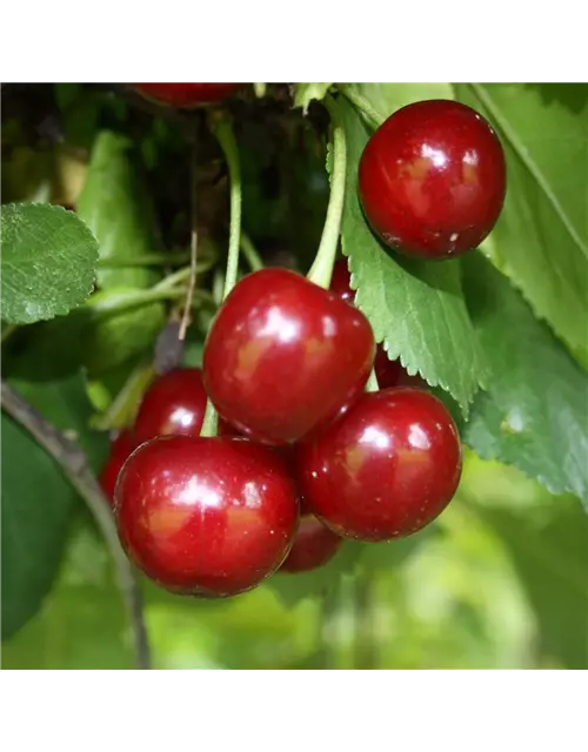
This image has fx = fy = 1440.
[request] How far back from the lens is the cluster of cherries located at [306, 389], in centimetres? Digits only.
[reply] 16.2
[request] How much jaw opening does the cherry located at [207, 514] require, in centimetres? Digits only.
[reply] 2.1
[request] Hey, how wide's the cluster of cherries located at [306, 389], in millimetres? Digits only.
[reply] 60
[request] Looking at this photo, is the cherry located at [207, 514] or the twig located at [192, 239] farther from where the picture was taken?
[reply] twig
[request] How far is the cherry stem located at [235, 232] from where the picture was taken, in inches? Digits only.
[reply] 7.3
